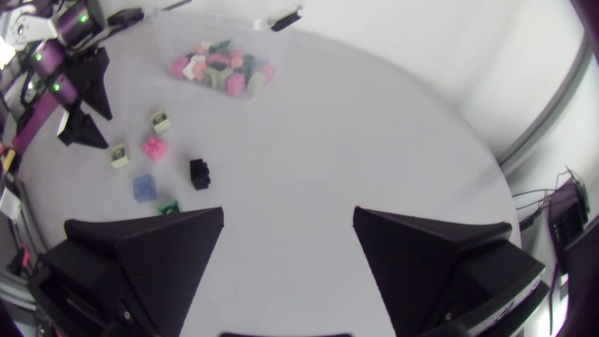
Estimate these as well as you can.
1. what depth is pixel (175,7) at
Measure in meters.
0.336 meters
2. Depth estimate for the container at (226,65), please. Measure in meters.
0.335 meters
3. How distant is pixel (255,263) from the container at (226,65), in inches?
12.4 inches
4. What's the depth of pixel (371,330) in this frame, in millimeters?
196 millimeters
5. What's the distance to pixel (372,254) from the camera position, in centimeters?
8.6 centimeters
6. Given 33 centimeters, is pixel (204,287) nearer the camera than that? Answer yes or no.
Yes
